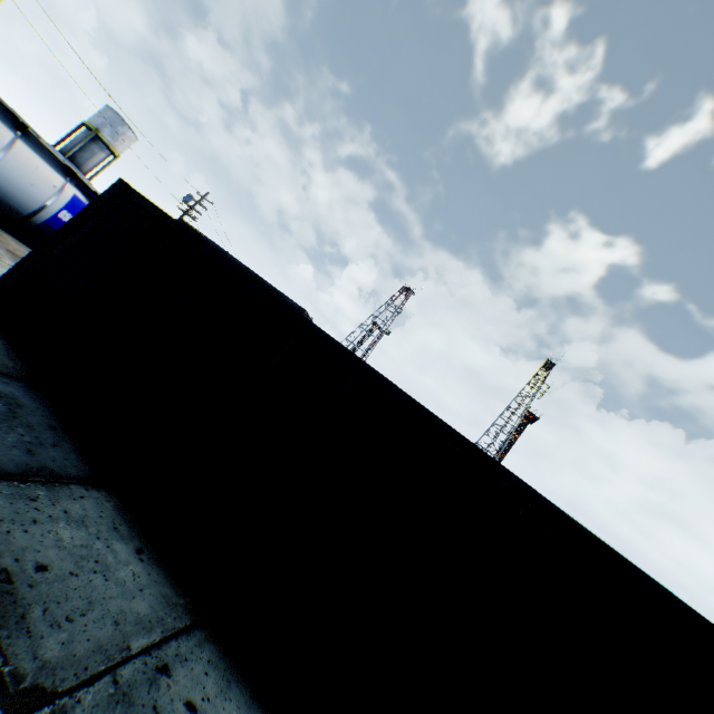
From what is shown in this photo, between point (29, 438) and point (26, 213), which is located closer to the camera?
point (29, 438)

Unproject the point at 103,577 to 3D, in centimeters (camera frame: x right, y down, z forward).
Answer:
(-213, 185, 300)

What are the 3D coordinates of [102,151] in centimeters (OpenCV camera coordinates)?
(-2899, -2340, 4059)

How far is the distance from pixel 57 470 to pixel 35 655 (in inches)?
80.3

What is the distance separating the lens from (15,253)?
9.99 meters

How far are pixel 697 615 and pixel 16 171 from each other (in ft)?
56.0

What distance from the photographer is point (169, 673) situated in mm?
2707

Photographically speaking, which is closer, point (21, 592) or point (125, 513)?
point (21, 592)

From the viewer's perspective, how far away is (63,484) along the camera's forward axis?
3.59m

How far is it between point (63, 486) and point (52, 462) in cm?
38

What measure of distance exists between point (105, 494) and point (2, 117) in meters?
12.7

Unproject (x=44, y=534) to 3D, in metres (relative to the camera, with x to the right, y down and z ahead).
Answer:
(-2.56, 1.46, 2.92)

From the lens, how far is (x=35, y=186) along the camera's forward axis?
1128 cm

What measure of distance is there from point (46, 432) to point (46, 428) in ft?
0.25

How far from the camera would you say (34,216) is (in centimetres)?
1174

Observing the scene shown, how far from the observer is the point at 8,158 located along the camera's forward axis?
10484mm

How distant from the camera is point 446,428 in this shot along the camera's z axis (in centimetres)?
384

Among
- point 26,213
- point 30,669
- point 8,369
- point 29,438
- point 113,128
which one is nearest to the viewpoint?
point 30,669

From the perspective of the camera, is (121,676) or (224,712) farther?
(224,712)

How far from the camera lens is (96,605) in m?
2.74

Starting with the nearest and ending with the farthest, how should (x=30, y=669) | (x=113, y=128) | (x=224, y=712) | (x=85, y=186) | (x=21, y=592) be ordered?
1. (x=30, y=669)
2. (x=21, y=592)
3. (x=224, y=712)
4. (x=85, y=186)
5. (x=113, y=128)

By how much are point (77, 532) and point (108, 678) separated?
1332 mm

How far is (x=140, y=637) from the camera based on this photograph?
278cm
